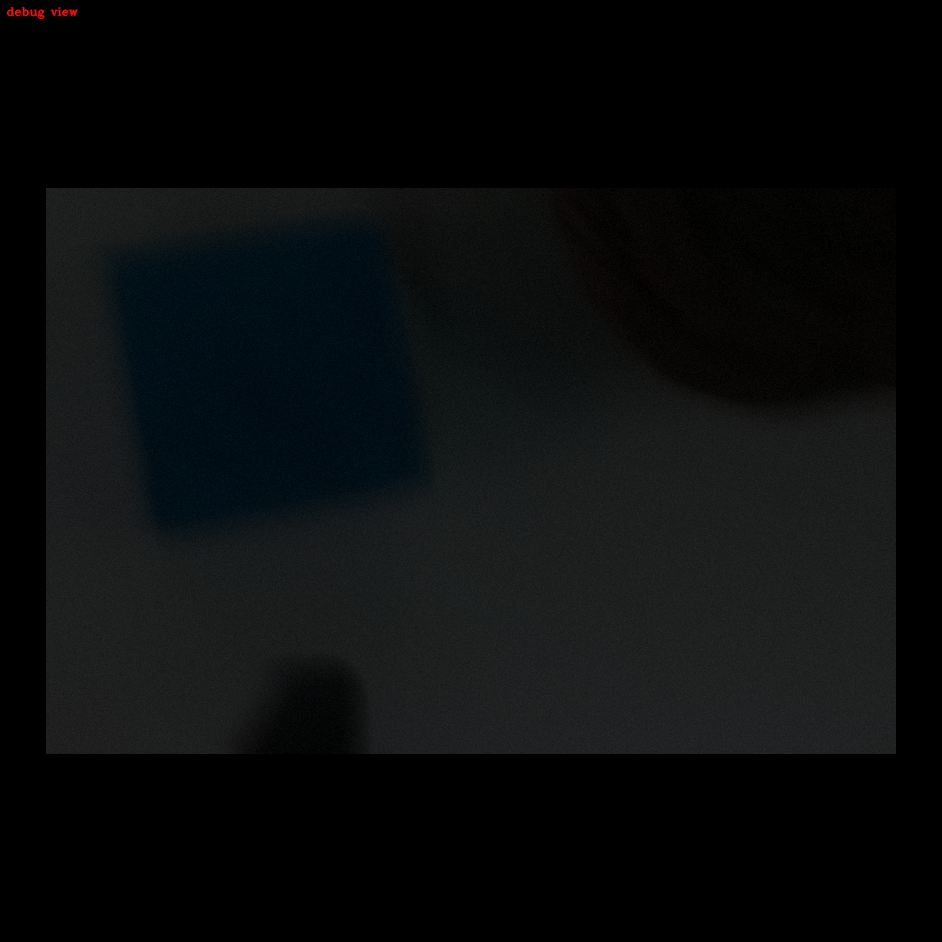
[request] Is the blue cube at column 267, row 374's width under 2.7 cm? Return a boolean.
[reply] False
